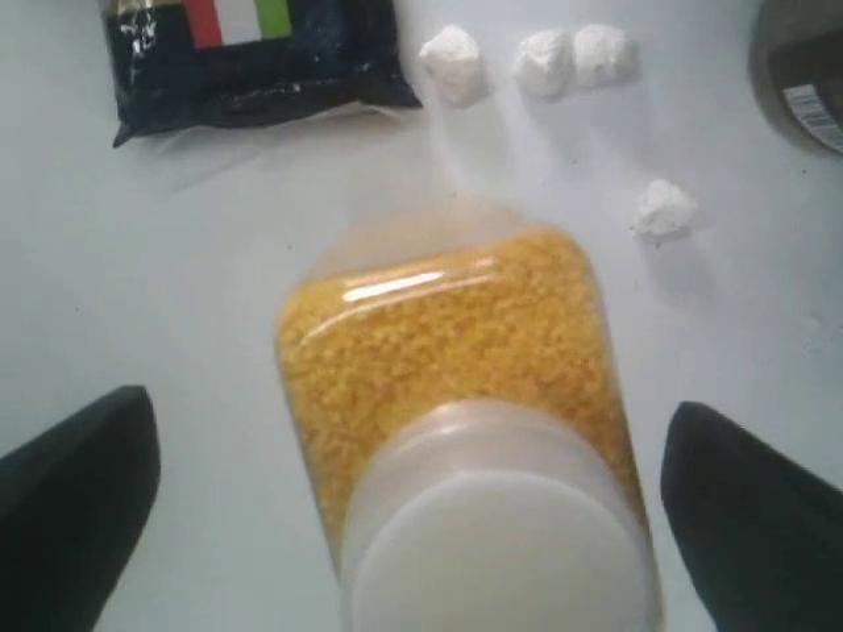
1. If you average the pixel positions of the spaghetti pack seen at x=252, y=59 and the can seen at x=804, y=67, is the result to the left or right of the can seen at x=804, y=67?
Left
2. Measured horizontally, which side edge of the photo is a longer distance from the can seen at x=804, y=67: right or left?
Left
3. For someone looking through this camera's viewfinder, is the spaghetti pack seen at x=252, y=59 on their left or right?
Left
